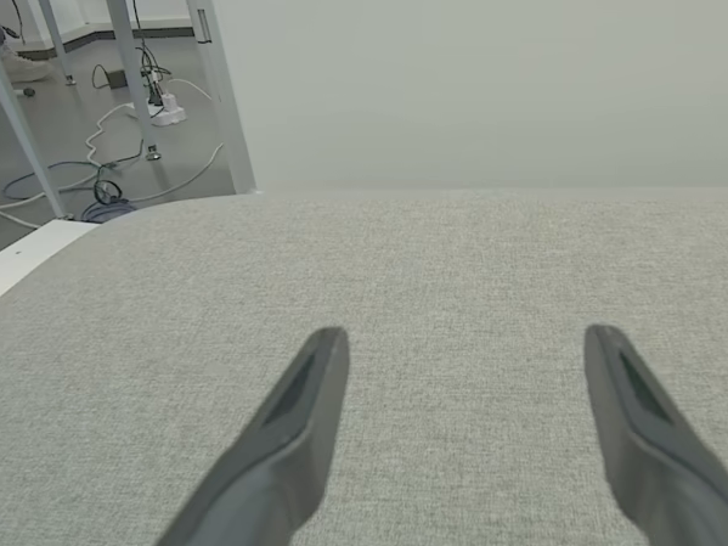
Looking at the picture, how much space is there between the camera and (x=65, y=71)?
2.531 m

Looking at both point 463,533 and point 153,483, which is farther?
point 153,483

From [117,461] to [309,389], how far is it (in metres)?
0.209

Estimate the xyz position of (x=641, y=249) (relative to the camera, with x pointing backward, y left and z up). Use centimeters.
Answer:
(-33.9, -16.7, 1.5)

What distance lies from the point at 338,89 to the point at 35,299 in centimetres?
40.7

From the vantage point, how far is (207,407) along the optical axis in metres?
0.278

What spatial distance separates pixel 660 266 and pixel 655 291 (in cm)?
2.7

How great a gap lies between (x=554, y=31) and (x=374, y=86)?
203mm

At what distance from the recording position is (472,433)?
0.788ft

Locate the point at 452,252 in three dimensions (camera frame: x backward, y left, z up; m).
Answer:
(-0.363, -0.055, 0.013)

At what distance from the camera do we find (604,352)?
0.094 m

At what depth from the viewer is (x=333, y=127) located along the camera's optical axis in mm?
719

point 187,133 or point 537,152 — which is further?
point 187,133

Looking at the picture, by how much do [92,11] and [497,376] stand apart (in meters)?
3.143

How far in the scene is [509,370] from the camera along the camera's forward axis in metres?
0.266

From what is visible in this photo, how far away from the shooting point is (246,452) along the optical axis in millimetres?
77

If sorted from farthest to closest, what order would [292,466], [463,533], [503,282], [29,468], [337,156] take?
[337,156] → [503,282] → [29,468] → [463,533] → [292,466]

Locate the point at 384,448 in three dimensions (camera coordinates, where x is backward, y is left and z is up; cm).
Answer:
(-24.2, -0.9, -7.2)

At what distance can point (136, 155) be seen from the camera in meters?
1.736

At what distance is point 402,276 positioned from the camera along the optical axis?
345mm

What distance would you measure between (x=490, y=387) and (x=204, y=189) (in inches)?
52.76

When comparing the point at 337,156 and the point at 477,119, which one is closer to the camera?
the point at 477,119

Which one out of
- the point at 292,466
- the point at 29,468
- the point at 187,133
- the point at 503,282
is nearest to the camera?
the point at 292,466
